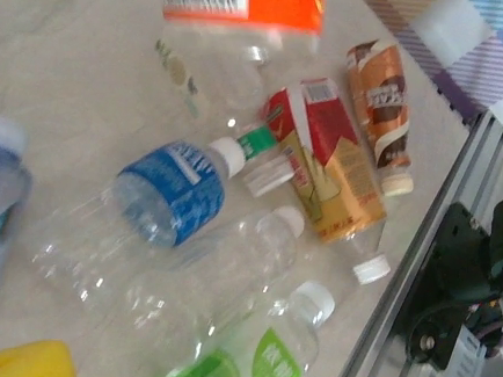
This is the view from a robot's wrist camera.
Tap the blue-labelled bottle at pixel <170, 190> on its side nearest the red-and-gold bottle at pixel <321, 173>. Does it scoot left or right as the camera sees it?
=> Left.
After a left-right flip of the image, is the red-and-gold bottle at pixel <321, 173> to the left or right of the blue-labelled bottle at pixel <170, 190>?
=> Left.
